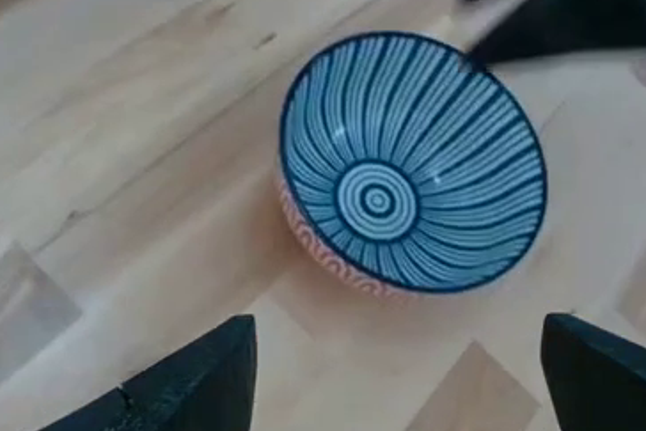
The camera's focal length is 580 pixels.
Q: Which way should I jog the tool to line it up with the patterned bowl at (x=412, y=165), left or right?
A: Pretty sure it's right.
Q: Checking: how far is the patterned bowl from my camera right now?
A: Its depth is about 11.6 in.
